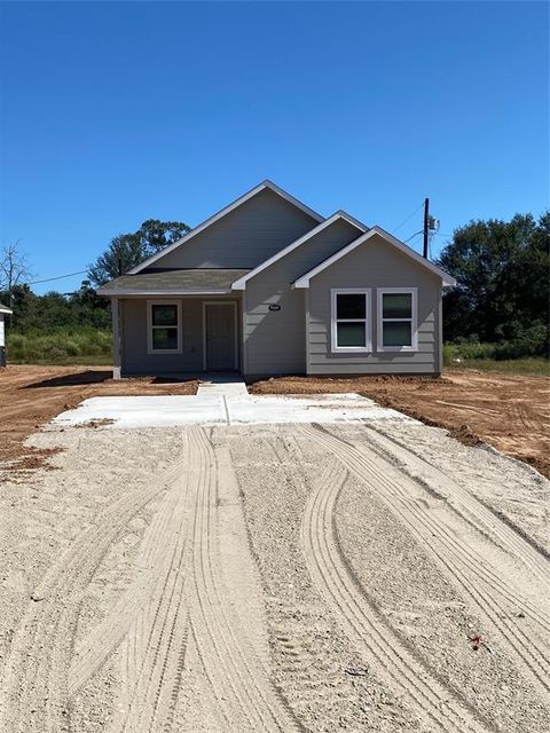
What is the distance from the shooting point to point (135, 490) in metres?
7.07

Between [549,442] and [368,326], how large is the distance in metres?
8.91

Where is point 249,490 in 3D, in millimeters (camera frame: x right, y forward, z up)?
(-267, 7105, -1285)

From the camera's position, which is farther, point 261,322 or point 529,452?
point 261,322

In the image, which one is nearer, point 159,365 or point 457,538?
point 457,538

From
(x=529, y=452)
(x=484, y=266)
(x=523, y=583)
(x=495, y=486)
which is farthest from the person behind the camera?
(x=484, y=266)

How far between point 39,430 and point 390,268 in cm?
1056

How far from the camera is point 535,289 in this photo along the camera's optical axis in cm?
4812

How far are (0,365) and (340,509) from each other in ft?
88.7

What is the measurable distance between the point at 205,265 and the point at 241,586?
58.0ft

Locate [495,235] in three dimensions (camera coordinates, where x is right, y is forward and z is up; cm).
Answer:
(1694, 5278, 1008)

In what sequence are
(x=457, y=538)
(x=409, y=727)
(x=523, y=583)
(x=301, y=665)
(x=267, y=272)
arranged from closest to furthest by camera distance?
1. (x=409, y=727)
2. (x=301, y=665)
3. (x=523, y=583)
4. (x=457, y=538)
5. (x=267, y=272)

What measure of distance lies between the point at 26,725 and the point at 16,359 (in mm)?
35283

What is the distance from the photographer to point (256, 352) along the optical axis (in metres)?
18.9

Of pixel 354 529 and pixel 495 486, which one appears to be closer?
pixel 354 529

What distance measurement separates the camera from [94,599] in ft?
14.4

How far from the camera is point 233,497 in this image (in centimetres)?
684

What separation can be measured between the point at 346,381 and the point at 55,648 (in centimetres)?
1480

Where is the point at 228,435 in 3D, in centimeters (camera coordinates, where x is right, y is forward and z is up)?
(-70, 1043, -105)

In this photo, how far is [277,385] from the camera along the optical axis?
56.8 feet

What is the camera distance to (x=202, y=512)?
6.35 m

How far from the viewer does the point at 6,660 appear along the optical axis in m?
3.59

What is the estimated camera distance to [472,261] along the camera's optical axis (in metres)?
52.4
